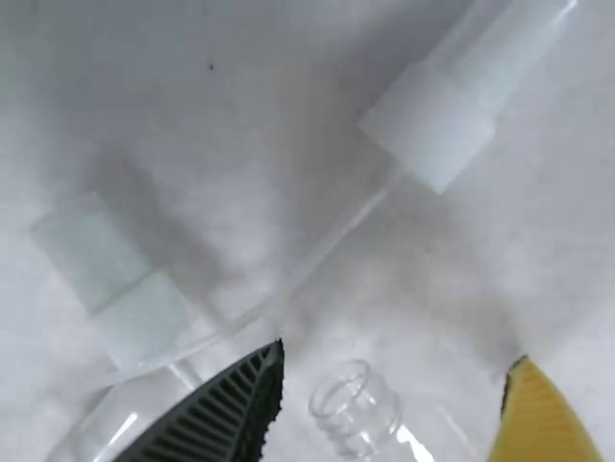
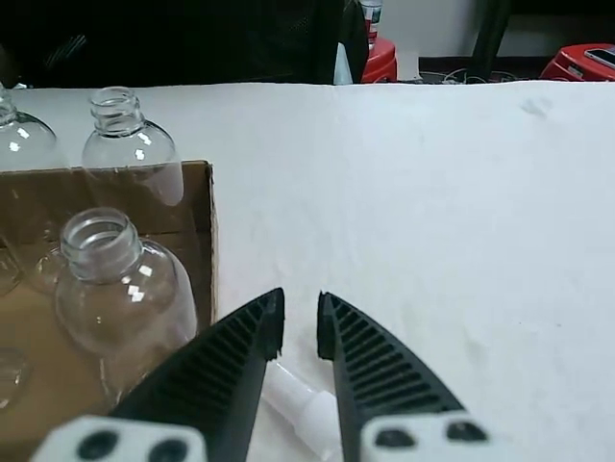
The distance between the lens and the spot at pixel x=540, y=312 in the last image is 262mm.
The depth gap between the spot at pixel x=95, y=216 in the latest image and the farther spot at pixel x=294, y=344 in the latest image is 106mm.
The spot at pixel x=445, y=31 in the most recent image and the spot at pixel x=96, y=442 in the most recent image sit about 2335mm from each other.
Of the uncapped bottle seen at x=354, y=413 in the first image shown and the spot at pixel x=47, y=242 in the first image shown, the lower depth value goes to the spot at pixel x=47, y=242 in the first image shown.
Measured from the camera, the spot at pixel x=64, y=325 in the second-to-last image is 123mm away.
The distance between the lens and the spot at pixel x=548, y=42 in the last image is 2184mm.
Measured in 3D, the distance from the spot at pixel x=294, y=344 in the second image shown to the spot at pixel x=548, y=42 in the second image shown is 2487mm.
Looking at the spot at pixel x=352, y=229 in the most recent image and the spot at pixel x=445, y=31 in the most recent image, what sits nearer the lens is the spot at pixel x=352, y=229 in the most recent image.
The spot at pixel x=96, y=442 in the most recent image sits 71mm from the camera.
